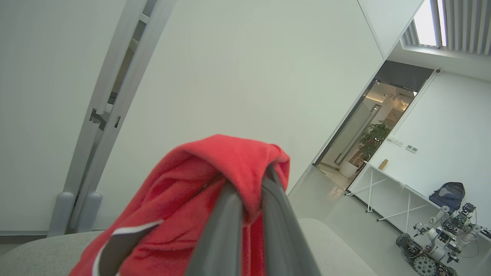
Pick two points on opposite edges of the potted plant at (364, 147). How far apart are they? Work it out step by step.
Physical size ≈ 148.3 cm
Endpoints: (344, 175), (385, 121)
Size in pixels = √((385 - 344)² + (175 - 121)²) = 68 px
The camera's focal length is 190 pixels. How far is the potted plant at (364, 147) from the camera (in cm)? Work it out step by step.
Depth = focal length · physical size / size in pixels = 190 · 148.3 / 68 = 414.4 cm
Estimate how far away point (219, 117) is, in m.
0.655
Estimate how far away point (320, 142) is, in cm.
105.9
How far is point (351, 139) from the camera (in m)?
4.333
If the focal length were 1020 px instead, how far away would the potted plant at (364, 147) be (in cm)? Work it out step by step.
Depth = focal length · physical size / size in pixels = 1020 · 148.3 / 68 = 2224.5 cm
